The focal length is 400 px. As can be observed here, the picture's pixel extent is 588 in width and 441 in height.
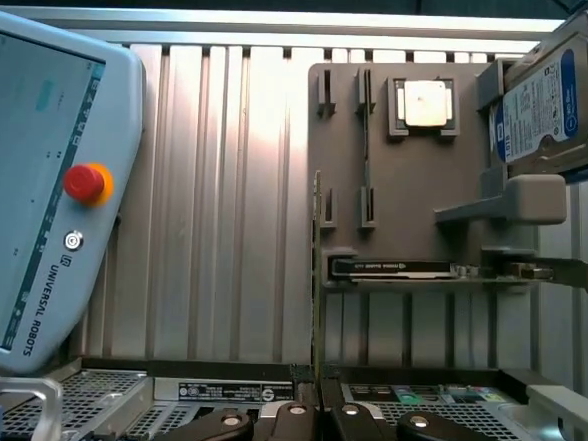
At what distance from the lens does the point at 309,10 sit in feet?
4.16

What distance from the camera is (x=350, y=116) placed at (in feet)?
1.22

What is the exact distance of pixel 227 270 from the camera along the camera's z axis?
0.37 metres

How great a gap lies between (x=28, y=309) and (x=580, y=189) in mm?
514

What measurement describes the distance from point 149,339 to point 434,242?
0.908 ft

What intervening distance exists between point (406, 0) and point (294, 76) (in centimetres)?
112.4

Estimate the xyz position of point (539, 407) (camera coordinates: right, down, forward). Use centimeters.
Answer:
(18.2, 13.9, 28.6)

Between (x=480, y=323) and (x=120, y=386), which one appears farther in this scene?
(x=480, y=323)

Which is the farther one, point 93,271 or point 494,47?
point 494,47

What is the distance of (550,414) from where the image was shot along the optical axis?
27.5 centimetres

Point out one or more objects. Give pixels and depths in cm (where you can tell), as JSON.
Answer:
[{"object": "CPU", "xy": [424, 104], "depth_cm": 35.6}, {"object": "holder", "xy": [418, 180], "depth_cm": 36.4}, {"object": "teach pendant", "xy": [38, 180], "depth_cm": 34.3}, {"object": "blue-labelled hard drive", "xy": [547, 90], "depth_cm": 27.7}, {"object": "ram", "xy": [318, 281]}]

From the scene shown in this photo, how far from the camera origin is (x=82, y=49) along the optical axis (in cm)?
34.4

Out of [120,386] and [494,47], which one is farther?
[494,47]

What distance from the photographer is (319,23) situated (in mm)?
386

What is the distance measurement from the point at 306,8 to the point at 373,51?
3.360 ft

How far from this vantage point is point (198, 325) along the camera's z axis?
361 mm

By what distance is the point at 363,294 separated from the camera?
366mm

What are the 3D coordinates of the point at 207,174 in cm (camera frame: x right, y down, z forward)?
(-8.2, -4.4, 37.5)
